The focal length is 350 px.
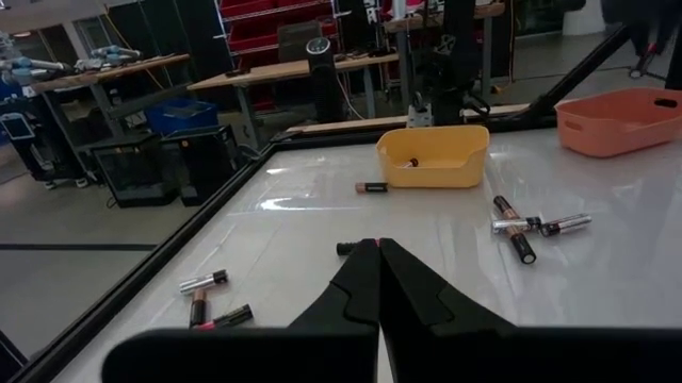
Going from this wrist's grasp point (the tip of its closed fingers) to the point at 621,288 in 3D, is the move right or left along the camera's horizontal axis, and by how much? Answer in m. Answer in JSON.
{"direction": "right", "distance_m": 0.222}

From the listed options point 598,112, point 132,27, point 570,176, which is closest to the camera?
point 570,176

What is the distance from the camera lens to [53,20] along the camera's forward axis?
4147 millimetres

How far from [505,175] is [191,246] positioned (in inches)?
17.56

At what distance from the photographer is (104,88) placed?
3.314 metres

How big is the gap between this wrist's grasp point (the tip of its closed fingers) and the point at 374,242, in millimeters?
8

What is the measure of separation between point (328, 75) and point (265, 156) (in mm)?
1099

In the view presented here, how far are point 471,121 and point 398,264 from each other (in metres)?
0.649

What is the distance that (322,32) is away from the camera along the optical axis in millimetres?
3458

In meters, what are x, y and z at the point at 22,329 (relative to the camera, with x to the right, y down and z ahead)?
(-1.506, 0.634, 1.609)

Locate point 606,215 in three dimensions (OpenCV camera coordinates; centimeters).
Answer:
(28.7, 2.3, 37.2)

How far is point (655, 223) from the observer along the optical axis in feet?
1.145

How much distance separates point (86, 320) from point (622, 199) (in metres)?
0.593

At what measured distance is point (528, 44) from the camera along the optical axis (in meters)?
5.210

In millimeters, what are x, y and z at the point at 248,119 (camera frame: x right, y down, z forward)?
(-947, -752, 3454)

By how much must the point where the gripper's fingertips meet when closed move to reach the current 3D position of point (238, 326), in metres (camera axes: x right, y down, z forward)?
(-0.107, 0.102, 0.207)

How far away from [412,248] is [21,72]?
13.517 ft

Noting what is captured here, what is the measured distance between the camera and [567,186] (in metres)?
0.437

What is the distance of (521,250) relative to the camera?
1.089 feet

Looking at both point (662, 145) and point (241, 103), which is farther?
point (241, 103)

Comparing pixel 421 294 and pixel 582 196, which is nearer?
pixel 421 294

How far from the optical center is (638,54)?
1.418 feet

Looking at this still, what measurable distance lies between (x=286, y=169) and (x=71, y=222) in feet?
9.238

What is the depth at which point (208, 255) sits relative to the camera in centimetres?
43.1

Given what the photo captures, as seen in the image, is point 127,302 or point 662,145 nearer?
point 127,302

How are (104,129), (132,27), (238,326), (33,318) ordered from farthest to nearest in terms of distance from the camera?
(132,27), (104,129), (33,318), (238,326)

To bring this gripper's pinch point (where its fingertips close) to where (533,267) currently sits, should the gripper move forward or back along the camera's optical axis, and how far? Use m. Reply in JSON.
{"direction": "forward", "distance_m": 0.214}
